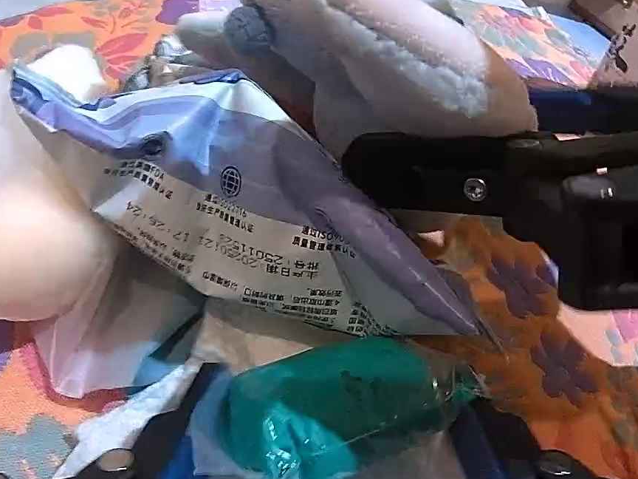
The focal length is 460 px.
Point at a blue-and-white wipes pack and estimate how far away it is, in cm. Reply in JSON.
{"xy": [200, 170], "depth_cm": 9.6}
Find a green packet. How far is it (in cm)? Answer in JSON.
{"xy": [299, 424], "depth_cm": 9.6}
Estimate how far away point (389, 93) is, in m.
0.08
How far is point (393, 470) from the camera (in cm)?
11.5
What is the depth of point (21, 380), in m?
0.11
